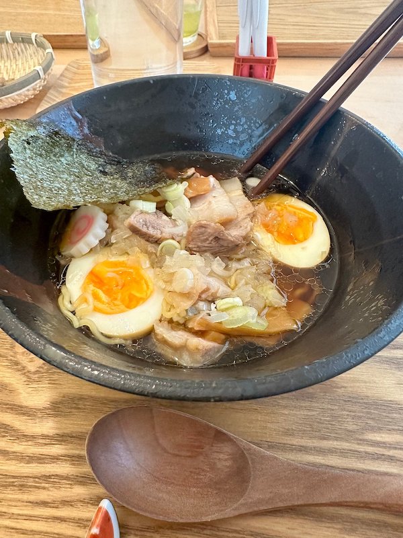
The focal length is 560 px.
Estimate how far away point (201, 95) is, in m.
0.332
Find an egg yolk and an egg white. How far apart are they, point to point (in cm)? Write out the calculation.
Egg yolk: at (117, 286), depth ≈ 27.2 cm
Egg white: at (123, 319), depth ≈ 26.3 cm
Offset across the image ≈ 1.6 cm
Depth offset = 27.2 − 26.3 = 0.9 cm
Distance = √(offset across the image² + depth offset²) = √(1.6² + 0.9²) = 1.8 cm
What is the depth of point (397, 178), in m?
0.269
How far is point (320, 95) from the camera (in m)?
0.300
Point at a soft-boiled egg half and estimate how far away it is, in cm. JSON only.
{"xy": [115, 294], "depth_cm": 27.1}
